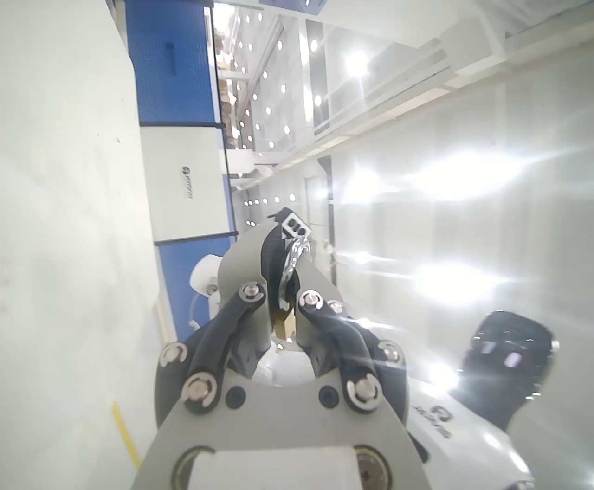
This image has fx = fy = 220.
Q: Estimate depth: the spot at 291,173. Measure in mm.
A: In this image, the depth of the spot at 291,173 is roughly 7614 mm.
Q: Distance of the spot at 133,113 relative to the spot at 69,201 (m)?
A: distance from the spot at 69,201 to the spot at 133,113 is roughly 0.410 m
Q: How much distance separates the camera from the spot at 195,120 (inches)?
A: From the viewpoint of this photo, the spot at 195,120 is 108.0 in away.
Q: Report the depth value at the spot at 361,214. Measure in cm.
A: Measured from the camera, the spot at 361,214 is 527.8 cm away.
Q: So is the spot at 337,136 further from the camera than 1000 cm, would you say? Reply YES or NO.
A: NO
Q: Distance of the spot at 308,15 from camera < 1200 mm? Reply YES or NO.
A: NO
